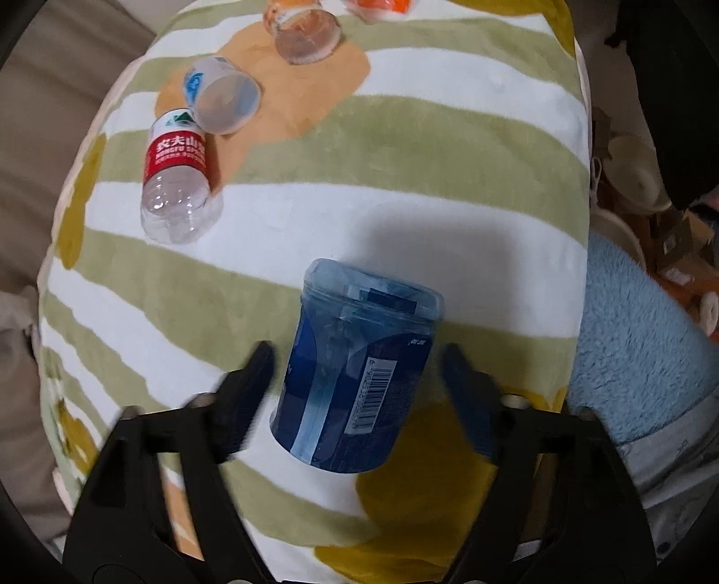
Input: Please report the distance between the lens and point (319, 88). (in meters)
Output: 0.180
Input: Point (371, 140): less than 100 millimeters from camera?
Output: no
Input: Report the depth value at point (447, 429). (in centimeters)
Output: 13.5
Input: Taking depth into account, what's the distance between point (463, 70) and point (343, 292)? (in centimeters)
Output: 19.0
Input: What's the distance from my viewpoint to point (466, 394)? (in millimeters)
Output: 84
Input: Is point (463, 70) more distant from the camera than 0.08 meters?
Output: yes
